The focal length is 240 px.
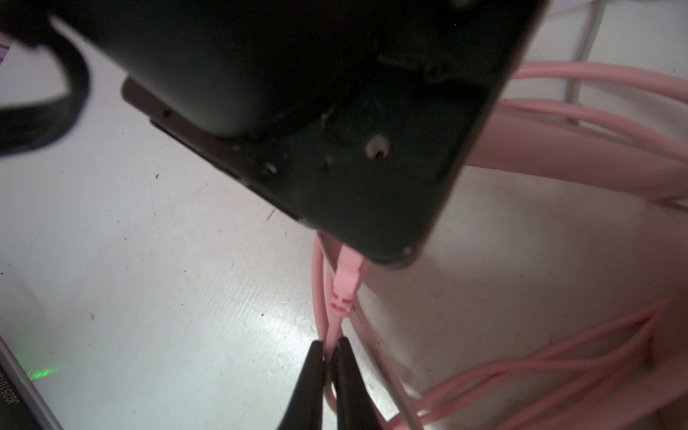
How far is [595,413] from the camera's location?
0.367 feet

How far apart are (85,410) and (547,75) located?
0.375 m

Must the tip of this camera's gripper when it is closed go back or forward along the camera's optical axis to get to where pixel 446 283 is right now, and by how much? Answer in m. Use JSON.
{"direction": "forward", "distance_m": 0.040}

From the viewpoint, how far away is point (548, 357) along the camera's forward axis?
0.119 metres

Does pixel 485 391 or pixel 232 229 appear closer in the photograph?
pixel 485 391

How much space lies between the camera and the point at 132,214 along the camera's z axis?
0.641 feet

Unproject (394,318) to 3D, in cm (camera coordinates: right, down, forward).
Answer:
(3.7, 5.6, 13.8)

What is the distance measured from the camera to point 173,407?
0.163 m

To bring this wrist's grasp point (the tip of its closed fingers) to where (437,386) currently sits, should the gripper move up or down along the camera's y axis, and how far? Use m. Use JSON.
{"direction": "down", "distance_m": 0.036}

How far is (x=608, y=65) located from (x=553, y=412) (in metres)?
0.168

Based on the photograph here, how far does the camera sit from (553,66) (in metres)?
0.134

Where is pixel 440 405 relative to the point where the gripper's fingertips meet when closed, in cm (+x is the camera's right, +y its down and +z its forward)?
(5.9, 4.4, 3.3)

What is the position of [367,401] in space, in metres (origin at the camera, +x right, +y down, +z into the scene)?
(0.010, 0.047, 0.064)

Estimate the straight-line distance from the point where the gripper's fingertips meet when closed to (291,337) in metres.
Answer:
0.065

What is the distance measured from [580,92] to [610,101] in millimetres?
14

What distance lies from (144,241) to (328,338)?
0.581 feet

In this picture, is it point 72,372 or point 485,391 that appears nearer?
point 485,391

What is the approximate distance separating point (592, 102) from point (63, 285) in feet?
1.279

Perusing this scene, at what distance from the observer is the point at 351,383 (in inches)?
2.73

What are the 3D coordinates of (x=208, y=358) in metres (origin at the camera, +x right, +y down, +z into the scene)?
(-0.082, 0.091, 0.162)

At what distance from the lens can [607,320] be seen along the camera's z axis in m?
0.116

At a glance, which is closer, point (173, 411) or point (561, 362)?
point (561, 362)

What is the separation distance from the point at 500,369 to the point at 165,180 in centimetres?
24.9

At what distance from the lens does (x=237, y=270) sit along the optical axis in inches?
6.54

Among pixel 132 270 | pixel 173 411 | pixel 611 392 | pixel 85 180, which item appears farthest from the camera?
pixel 85 180

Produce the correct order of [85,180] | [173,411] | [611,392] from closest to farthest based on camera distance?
[611,392], [173,411], [85,180]

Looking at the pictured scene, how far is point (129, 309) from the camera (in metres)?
0.183
